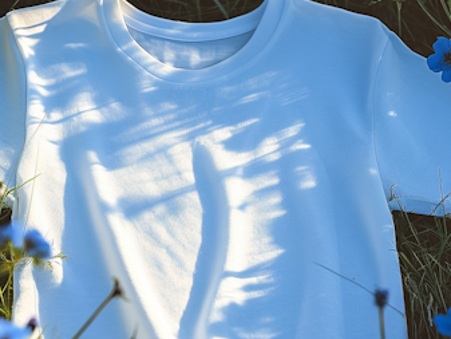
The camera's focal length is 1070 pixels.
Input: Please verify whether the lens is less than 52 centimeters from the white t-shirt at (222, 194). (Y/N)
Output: N
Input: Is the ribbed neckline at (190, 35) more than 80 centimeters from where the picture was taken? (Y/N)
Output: Y
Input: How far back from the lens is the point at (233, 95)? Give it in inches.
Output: The camera is 49.6 inches from the point at (233, 95).
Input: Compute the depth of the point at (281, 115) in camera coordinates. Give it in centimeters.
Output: The depth is 124.4 centimeters.
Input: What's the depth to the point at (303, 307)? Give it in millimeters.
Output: Its depth is about 1139 millimeters.
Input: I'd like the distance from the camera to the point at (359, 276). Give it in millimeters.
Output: Somewhere near 1163 millimeters.
